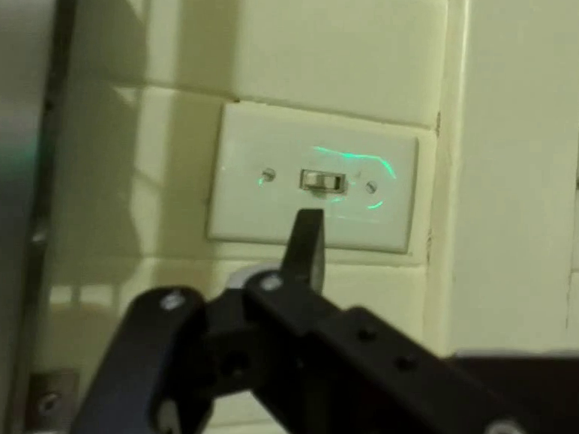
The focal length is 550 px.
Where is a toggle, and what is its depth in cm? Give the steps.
Location: (322, 182)
Opposite edges: (300, 179), (345, 185)
Size in the image = sqrt((345 - 300)^2 + (185 - 179)^2) = 45 px
Physical size ≈ 2.6 cm
Distance = focal length * physical size / size in the image = 550 * 2.6 / 45 = 31.8 cm
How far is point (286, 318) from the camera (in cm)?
10.4
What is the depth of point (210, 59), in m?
0.283
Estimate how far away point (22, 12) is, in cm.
17.7
